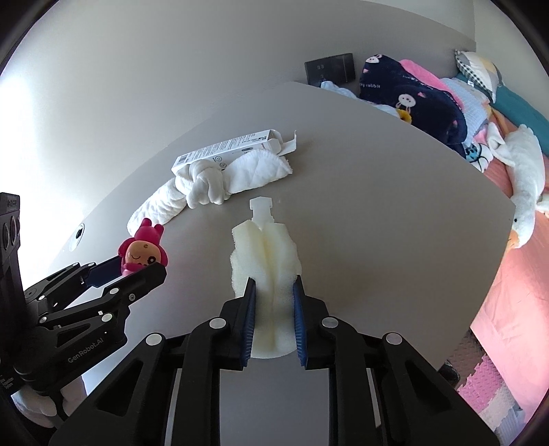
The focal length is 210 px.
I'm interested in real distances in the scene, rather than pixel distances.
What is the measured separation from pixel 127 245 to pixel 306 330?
6.33 inches

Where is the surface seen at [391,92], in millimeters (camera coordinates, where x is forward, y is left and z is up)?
(356, -274, 322)

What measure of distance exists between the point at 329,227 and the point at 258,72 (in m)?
0.371

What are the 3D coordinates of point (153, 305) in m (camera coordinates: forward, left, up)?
(0.177, 0.121, -0.075)

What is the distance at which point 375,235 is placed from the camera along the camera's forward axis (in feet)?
0.544

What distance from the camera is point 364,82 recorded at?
15.83 inches

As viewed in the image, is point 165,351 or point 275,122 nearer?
point 165,351

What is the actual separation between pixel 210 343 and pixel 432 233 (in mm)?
192

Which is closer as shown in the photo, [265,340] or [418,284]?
[265,340]

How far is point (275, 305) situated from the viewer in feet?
0.353

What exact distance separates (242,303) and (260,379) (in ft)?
0.274

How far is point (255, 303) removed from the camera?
0.108 m

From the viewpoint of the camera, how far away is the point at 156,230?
0.175 meters

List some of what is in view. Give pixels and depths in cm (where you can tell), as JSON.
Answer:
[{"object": "dark rabbit-print blanket", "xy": [412, 100], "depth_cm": 31.8}, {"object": "bed", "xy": [515, 309]}, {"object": "white plush goose", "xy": [525, 178]}, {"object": "cream foam sponge brush", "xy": [266, 261], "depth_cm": 12.4}]

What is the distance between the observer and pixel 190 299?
0.173 meters

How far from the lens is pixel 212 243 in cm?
19.9

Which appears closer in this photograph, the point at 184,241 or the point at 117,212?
the point at 184,241

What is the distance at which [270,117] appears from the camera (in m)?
0.306
